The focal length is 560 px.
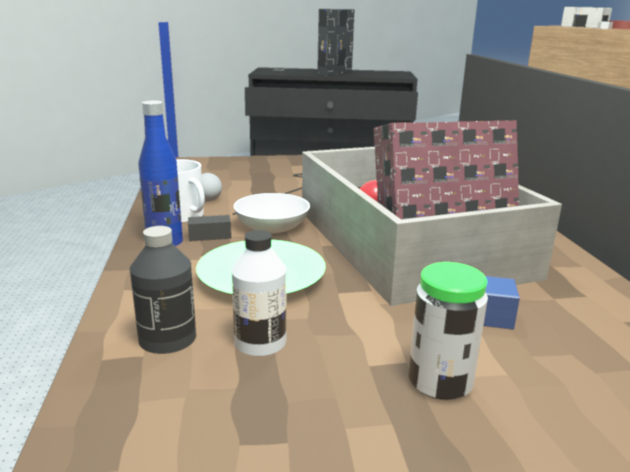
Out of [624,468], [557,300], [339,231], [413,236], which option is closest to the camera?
[624,468]

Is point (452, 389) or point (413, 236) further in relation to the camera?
point (413, 236)

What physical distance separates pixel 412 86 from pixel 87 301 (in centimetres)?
164.7

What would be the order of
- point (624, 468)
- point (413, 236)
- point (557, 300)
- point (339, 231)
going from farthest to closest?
point (339, 231) → point (557, 300) → point (413, 236) → point (624, 468)

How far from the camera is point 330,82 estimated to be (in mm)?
2826

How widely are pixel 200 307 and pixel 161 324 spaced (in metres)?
0.12

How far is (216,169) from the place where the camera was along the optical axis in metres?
1.35

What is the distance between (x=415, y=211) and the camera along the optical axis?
782mm

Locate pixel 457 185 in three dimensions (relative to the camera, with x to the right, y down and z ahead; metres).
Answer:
(0.203, -0.073, 0.802)

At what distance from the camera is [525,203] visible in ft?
2.79

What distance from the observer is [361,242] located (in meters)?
0.83

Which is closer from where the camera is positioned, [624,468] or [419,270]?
[624,468]

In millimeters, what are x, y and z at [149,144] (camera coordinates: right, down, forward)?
(-255, -141, 865)

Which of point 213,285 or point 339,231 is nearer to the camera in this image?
point 213,285

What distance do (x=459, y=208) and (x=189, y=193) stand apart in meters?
0.48

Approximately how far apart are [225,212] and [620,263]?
693mm

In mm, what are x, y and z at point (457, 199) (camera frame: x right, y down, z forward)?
(205, -52, 804)

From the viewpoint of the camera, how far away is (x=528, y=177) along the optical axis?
1.18 metres

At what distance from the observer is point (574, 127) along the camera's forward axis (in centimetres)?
101.7

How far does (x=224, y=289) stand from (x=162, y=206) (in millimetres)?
222

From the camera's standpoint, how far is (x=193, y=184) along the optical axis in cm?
101.9

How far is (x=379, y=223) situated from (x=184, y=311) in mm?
285

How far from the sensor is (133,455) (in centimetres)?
50.2
